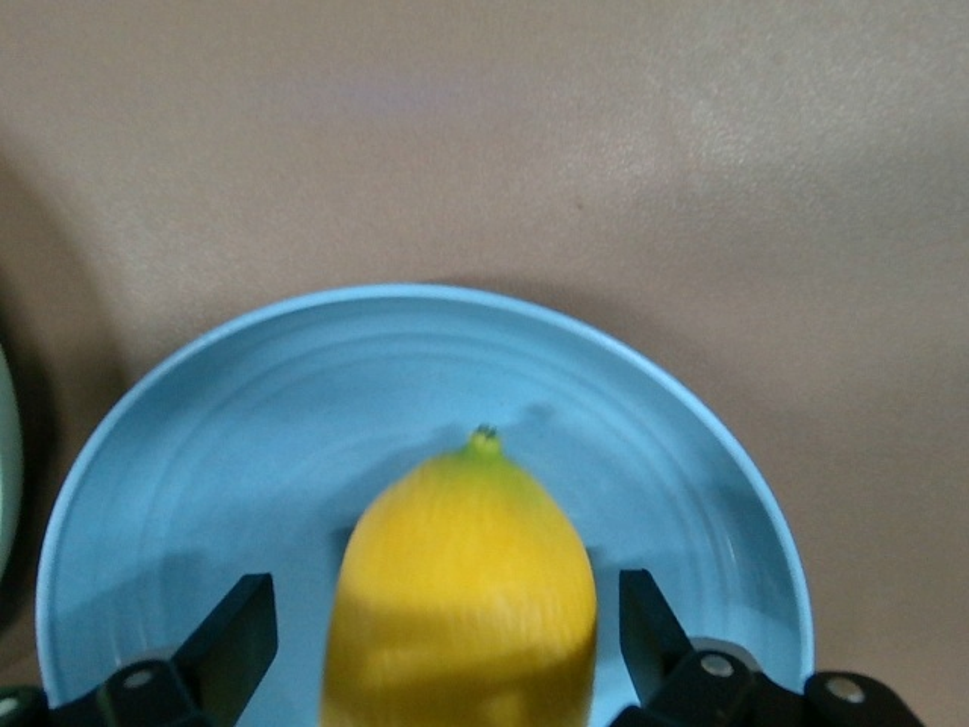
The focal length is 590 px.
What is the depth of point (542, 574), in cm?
12.4
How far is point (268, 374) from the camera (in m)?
0.15
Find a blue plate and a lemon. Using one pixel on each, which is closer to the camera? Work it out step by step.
Blue plate: pixel (229, 456), depth: about 16.5 cm
Lemon: pixel (462, 592), depth: about 11.7 cm
Compare the depths: 11.7 < 16.5
Closer to the camera: lemon
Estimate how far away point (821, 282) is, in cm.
15.1
